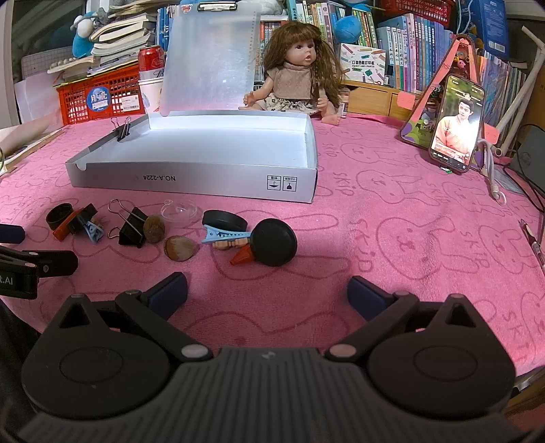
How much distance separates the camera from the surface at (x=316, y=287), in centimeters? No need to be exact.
16 cm
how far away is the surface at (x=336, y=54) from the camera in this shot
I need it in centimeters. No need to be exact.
52 cm
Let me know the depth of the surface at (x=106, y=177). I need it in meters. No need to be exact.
0.24 m
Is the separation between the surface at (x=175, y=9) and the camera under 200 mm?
nope
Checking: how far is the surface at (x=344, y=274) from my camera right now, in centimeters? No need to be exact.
17 cm
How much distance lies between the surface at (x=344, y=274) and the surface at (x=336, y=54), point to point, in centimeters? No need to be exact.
57 cm
